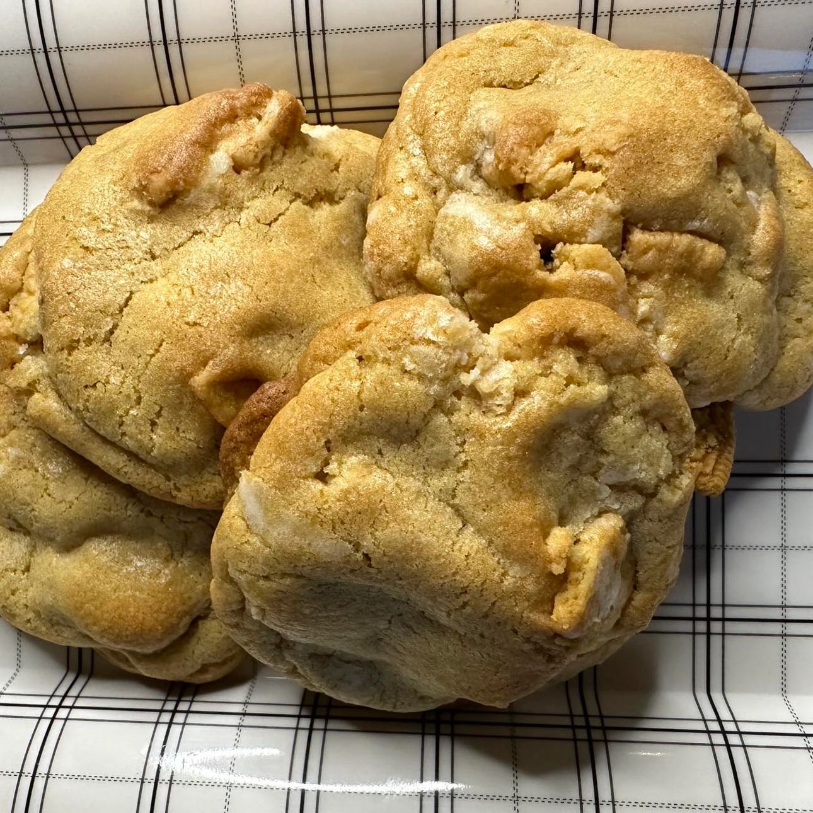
(1) How far into the scene is the large round cookie at (456, 503), counting from the camera (cm)?
Solution: 21cm.
(2) What's the straight distance from pixel (648, 526) over to pixel (512, 430) (cm)?
Solution: 4cm.
(3) I want to know how far pixel (343, 565) is from the camera. I need it in cm.
Solution: 21cm.
(4) Pixel (512, 430): less than 10cm from camera?
Solution: No.
(5) Judging from the image, how far is pixel (334, 421) from pixel (343, 565) (cm)?
Solution: 3cm.
(6) distance camera pixel (648, 526)
I need it in cm.
Solution: 22cm.
